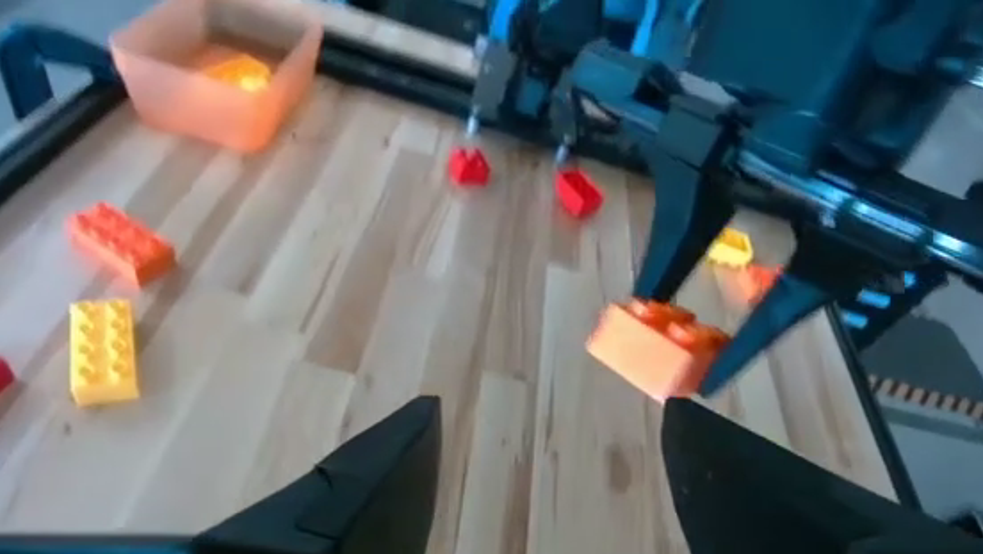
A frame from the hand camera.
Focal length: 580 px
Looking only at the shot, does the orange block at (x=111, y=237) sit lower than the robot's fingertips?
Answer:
No.
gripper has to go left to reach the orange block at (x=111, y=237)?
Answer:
yes
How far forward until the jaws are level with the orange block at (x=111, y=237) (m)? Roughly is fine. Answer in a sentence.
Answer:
The remaining forward travel before the fingers are even with the orange block at (x=111, y=237) is 0.29 meters.
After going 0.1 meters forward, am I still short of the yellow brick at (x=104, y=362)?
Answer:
yes
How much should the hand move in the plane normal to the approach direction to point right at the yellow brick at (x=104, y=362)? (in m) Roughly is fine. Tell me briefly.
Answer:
Move 0.25 meters left and 0.08 meters down.
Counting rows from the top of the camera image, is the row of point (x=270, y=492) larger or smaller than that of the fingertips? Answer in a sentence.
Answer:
The row number is larger for point (x=270, y=492).
